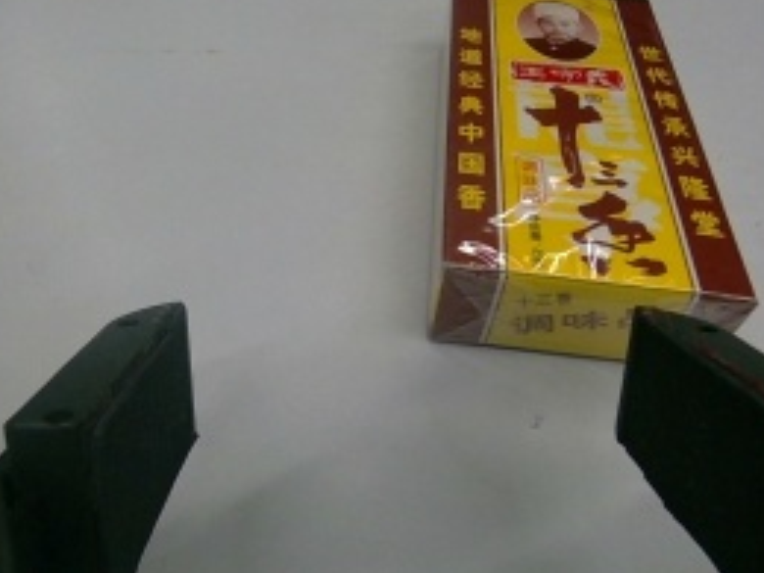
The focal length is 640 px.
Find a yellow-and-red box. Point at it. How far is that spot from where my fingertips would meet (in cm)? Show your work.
Where the fingertips would meet: pixel (398, 351), depth ≈ 11.4 cm
Yellow-and-red box: pixel (583, 227), depth ≈ 12.7 cm
Ahead = object depth - fingertip depth = 12.7 - 11.4 = 1.3 cm
Right of the fingertips ≈ 3.8 cm
Down from the fingertips ≈ -2.4 cm
Distance = sqrt(ahead^2 + right^2 + down^2) = sqrt(1.3^2 + 3.8^2 + (-2.4)^2) = 4.7 cm
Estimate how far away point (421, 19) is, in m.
0.223
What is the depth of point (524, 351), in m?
0.138
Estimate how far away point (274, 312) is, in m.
0.142
